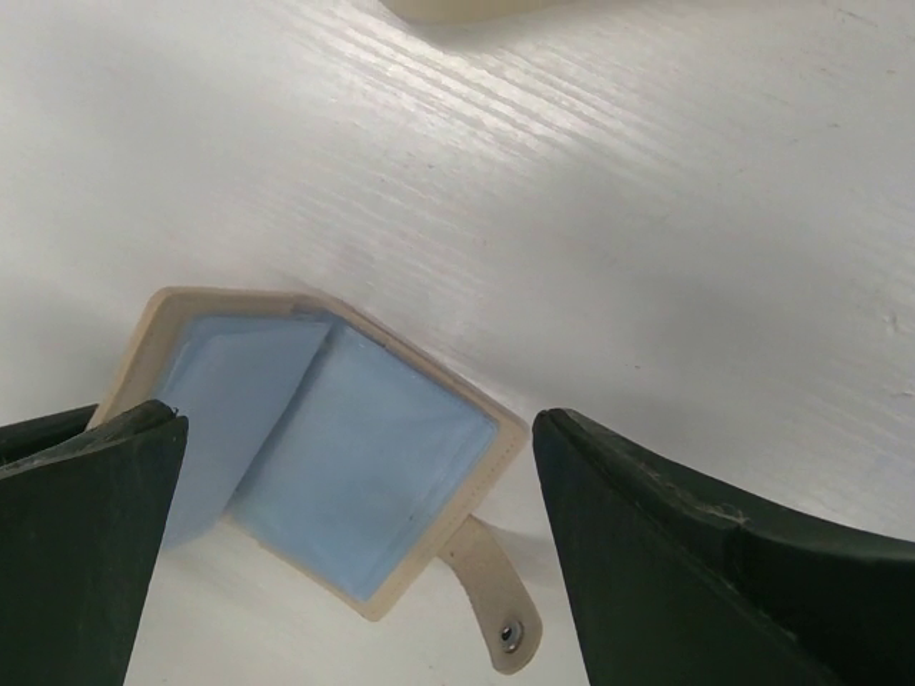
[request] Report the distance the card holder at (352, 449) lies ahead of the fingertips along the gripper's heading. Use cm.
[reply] 3.7 centimeters.
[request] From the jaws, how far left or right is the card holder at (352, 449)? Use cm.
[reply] 0.3 centimeters left.
